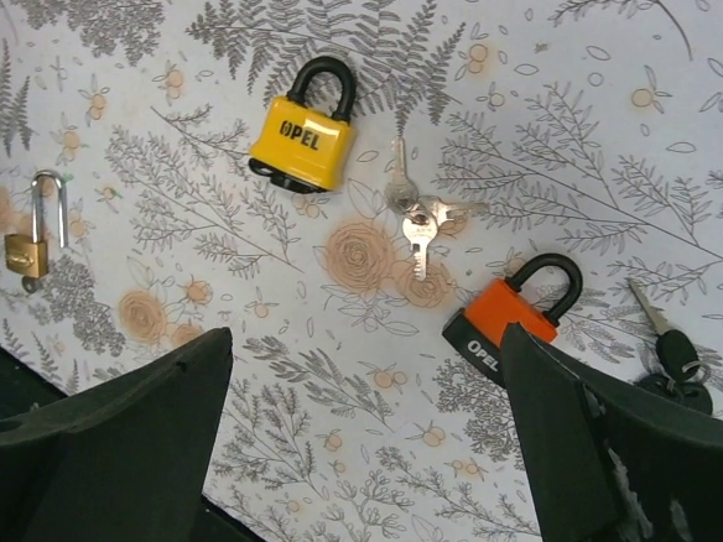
distance from camera to the point at [458, 391]? about 11.2 inches
What depth would a depth sensor at the camera report for the point at [136, 99]? about 11.9 inches
From the point at [97, 391], how far is the point at [103, 423]? about 0.7 inches
